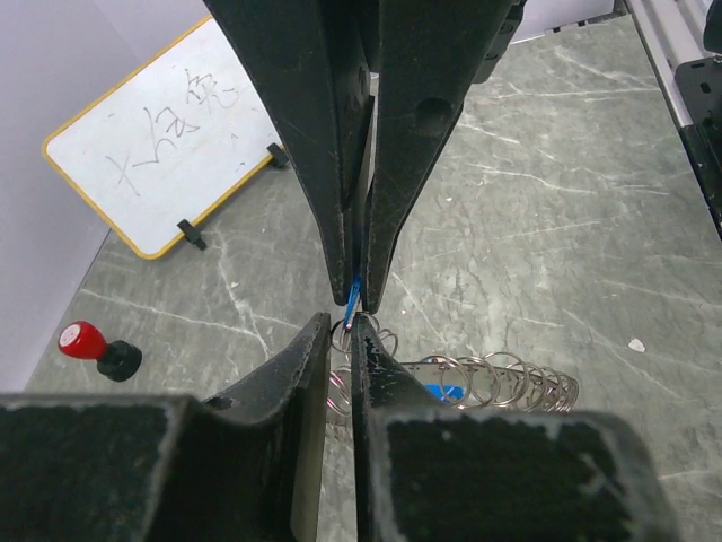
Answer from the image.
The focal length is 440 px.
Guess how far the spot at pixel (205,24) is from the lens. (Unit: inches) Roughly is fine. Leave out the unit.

23

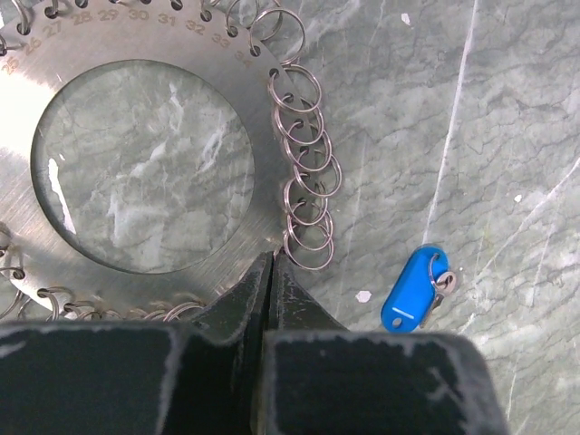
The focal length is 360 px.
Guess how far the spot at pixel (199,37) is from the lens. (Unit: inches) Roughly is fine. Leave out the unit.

6

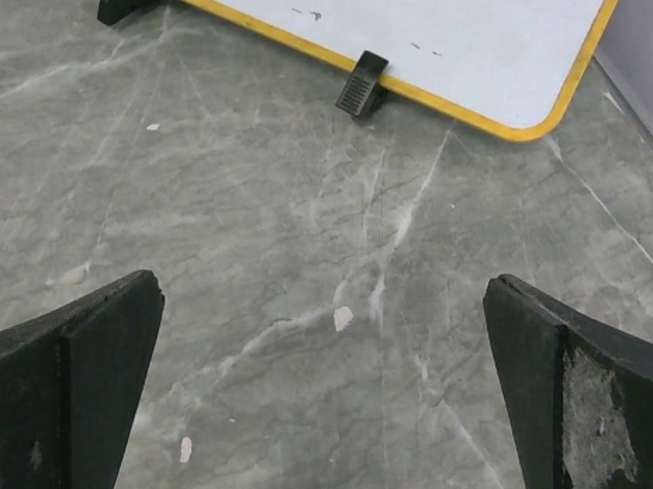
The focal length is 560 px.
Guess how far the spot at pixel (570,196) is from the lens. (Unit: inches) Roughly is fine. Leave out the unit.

11

